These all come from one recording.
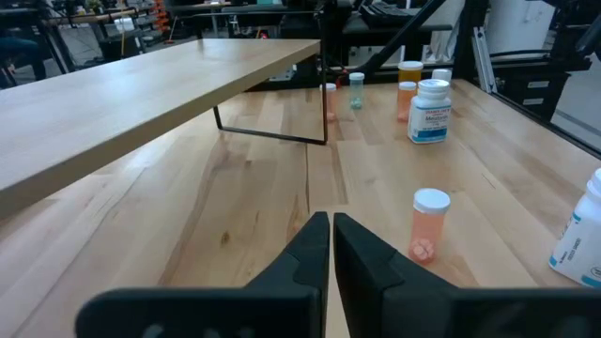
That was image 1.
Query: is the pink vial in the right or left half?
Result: right
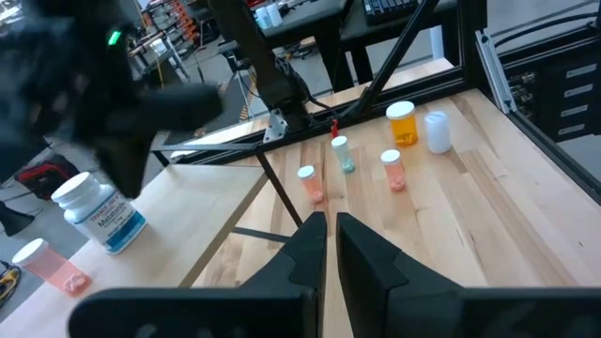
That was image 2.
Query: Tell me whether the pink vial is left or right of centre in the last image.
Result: left
